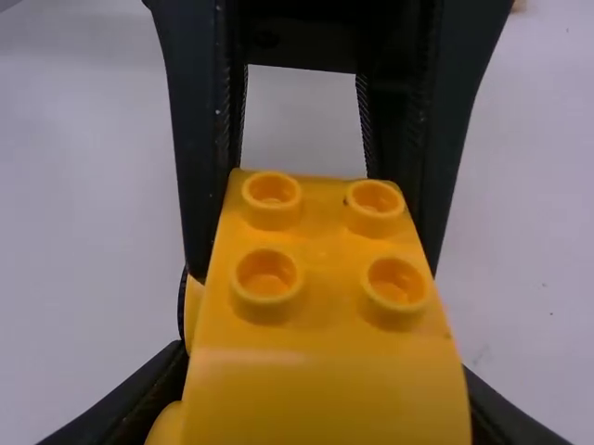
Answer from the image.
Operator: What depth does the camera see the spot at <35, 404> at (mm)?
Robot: approx. 95 mm
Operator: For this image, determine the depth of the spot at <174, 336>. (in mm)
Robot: approx. 109 mm
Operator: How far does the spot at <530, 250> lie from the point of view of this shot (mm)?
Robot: approx. 140 mm
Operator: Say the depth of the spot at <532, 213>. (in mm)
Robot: approx. 154 mm
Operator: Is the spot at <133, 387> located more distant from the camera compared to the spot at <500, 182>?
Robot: no
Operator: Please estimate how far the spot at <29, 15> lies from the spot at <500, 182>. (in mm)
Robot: approx. 356 mm
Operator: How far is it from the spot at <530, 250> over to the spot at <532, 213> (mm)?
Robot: approx. 23 mm
